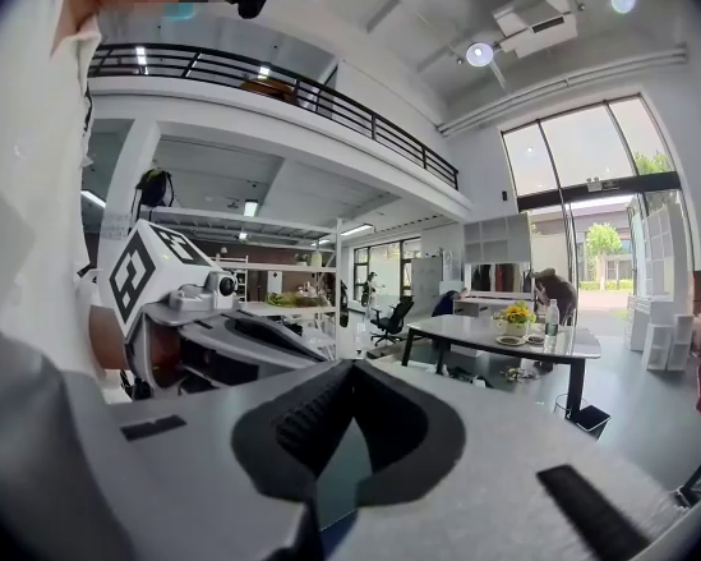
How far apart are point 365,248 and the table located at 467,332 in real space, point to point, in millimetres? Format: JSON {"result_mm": 5790}
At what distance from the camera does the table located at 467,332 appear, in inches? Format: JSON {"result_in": 43}
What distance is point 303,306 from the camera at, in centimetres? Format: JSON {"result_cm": 210}
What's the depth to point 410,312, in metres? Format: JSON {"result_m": 4.75}
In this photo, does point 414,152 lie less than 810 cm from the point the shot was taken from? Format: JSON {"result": true}
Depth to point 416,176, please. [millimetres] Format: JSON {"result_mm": 2715}
